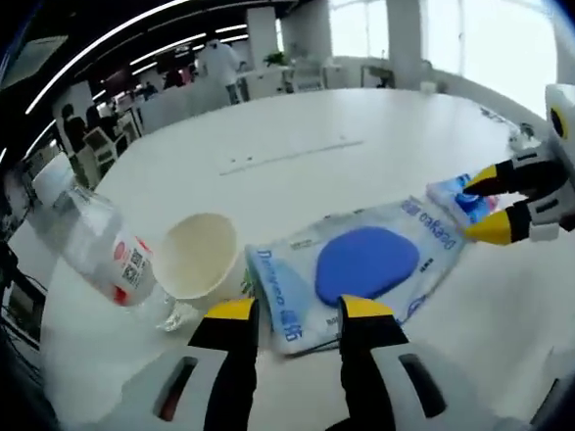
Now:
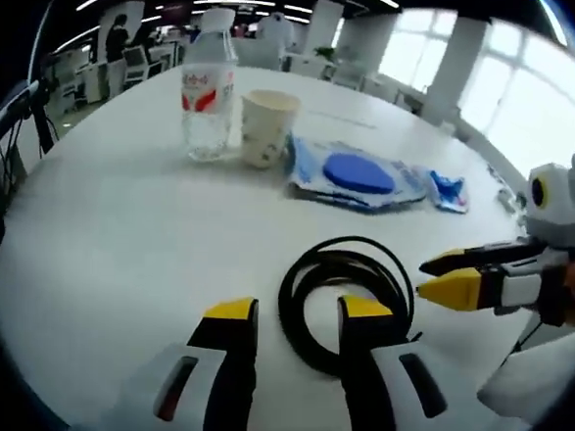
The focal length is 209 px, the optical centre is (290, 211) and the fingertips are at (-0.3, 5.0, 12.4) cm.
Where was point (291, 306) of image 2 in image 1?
out of view
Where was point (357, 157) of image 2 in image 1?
[357, 230]
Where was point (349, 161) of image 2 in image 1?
[348, 245]
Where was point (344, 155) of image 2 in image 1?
[339, 238]
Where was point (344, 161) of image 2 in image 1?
[341, 250]
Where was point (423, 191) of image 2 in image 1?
[456, 243]
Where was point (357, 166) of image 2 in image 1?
[361, 248]
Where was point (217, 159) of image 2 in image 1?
[181, 322]
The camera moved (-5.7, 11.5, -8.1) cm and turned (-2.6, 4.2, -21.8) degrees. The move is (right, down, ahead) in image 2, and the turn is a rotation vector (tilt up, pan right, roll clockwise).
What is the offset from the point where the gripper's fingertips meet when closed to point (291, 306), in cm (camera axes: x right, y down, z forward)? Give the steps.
In image 1: out of view, so can't triangulate
Estimated depth: about 13.2 cm
Right of the camera: about 0.1 cm
Down from the camera: about 6.5 cm
Offset = (right, down, depth) - fingertips = (0.1, 6.5, 13.2) - (-0.3, 5.0, 12.4) = (0.4, 1.5, 0.8) cm
Between the fingers? maybe
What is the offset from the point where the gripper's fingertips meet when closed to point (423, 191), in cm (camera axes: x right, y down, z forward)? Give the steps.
In image 1: (456, 243)
Lens distortion: too large to triangulate
Estimated depth: about 26.1 cm
Right of the camera: about 19.6 cm
Down from the camera: about -2.9 cm
Offset = (right, down, depth) - fingertips = (19.6, -2.9, 26.1) - (-0.3, 5.0, 12.4) = (19.9, -7.9, 13.7) cm
Between the fingers? no
